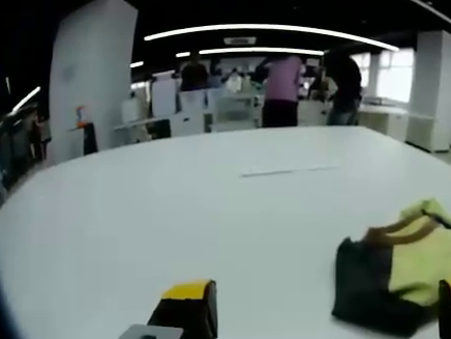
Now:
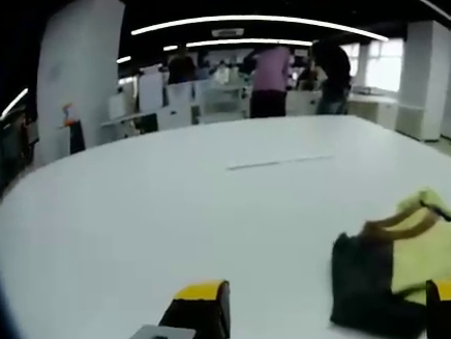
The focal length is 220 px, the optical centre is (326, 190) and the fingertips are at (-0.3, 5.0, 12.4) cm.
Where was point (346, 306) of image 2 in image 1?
[348, 304]
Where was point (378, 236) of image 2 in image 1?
[379, 241]
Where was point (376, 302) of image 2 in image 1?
[374, 300]
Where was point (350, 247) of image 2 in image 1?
[353, 250]
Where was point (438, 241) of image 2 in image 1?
[436, 246]
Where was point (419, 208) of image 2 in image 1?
[420, 217]
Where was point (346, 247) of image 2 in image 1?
[349, 250]
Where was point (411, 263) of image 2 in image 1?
[408, 266]
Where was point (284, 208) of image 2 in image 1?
[294, 214]
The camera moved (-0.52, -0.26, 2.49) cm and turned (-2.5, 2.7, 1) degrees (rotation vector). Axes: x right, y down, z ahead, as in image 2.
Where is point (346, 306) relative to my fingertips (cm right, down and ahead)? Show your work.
Same point in image 1: (348, 304)
Lens distortion: noticeable, but triangulation still works here
Without the rotation = (348, 304) rotated by (2.5, -2.7, -1) degrees = (339, 291)
Shift in y = 291 − 306 = -15 px
Pixels from centre = 291 − 190 = 101 px
Depth = (focal length × move down − pixels from centre × move ahead) / shift = (220 × (-0.26) − 101 × 2.49) / (-15) = (-57.2 − 251.49) / (-15) = -308.69 / (-15) = 20.6 cm
Right of the camera ≈ 2.0 cm
Down from the camera ≈ 12.1 cm
From the fingertips = (right, down, depth) − fingertips = (2.0, 12.1, 20.6) − (-0.3, 5.0, 12.4) = (2.3, 7.1, 8.2) cm
If I closed now, would that point be between the fingertips? no
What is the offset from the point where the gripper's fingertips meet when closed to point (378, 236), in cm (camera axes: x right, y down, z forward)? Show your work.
Same point in image 1: (379, 241)
Lens distortion: small
Without the rotation = (379, 241) rotated by (2.5, -2.7, -1) degrees = (369, 230)
Shift in x = 369 − 378 = -9 px, too small to triangulate
Depth ≈ 26.9 cm
Right of the camera ≈ 6.5 cm
Down from the camera ≈ 5.9 cm
From the fingertips = (right, down, depth) − fingertips = (6.5, 5.9, 26.9) − (-0.3, 5.0, 12.4) = (6.8, 0.9, 14.5) cm
If I closed now, would that point be between the fingertips? no
